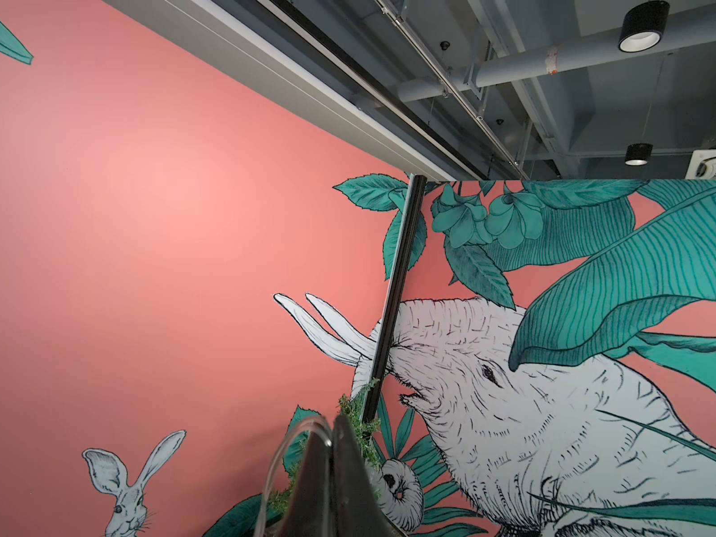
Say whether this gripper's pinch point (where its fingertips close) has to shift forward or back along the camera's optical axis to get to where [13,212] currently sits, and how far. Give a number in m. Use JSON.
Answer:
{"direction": "forward", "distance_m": 0.258}

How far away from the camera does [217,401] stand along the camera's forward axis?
0.631 meters

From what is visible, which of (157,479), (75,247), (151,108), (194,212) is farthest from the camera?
(157,479)

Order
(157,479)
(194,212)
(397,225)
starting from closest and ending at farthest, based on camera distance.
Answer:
(194,212)
(157,479)
(397,225)

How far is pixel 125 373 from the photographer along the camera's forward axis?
48.8cm

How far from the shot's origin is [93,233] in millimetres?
422

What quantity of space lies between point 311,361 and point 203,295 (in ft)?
1.170

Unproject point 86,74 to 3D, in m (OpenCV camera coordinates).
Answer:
(-0.384, -0.258, 0.385)

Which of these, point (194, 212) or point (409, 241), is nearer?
point (194, 212)

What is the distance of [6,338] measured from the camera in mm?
370

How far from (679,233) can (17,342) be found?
1.093 meters

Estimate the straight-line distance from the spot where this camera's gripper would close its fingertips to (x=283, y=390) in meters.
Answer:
0.737

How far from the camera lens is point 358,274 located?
2.940 feet

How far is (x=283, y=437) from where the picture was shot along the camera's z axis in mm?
790

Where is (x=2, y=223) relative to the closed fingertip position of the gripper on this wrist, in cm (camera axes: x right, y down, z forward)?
(-45.4, -10.2, 25.2)

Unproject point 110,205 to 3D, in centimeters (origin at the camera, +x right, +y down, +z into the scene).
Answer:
(-38.6, -9.2, 43.2)

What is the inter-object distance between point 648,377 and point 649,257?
8.33 inches

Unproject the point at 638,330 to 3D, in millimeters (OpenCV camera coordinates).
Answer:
(534, 111, 632)

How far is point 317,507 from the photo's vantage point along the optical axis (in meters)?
0.062

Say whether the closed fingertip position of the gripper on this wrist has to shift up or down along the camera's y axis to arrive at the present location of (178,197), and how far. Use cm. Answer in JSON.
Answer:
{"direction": "up", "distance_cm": 16.7}

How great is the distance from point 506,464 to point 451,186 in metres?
0.685

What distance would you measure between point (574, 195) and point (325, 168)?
0.569 meters

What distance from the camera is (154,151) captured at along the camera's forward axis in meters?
0.464

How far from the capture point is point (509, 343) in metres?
0.778

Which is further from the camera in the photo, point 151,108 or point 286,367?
point 286,367

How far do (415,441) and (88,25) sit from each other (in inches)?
43.51

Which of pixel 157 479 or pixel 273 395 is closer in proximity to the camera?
pixel 157 479
